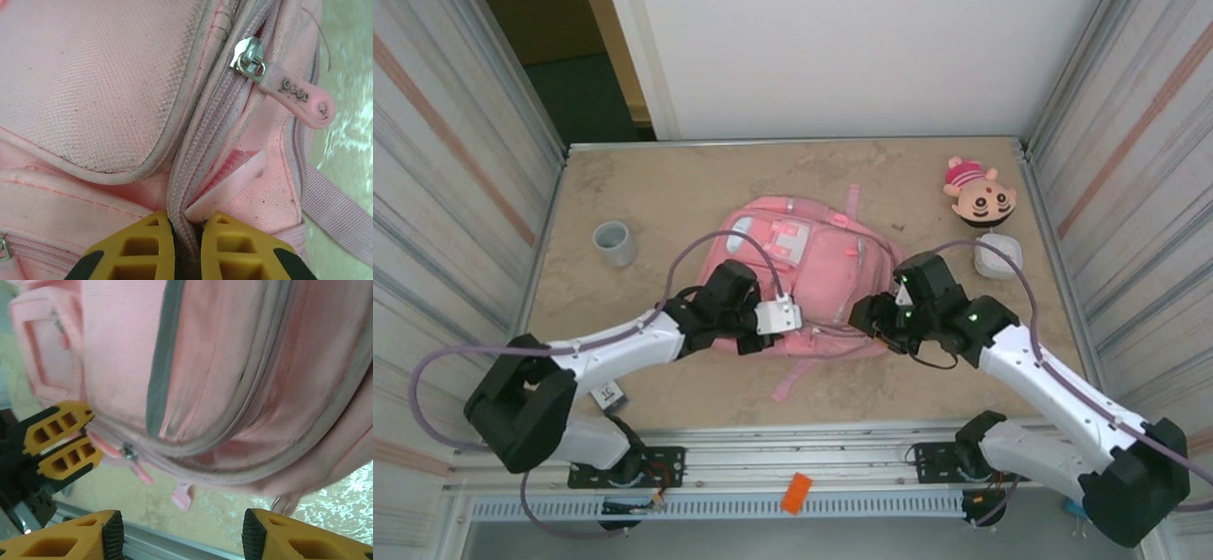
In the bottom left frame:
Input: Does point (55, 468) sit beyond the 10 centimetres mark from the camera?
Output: Yes.
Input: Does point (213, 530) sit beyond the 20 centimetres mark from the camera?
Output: Yes.
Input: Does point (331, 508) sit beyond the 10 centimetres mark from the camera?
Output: Yes.
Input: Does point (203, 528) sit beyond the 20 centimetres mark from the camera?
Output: Yes.
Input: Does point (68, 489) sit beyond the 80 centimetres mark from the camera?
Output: No.
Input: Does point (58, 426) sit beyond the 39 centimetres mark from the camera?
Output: No.
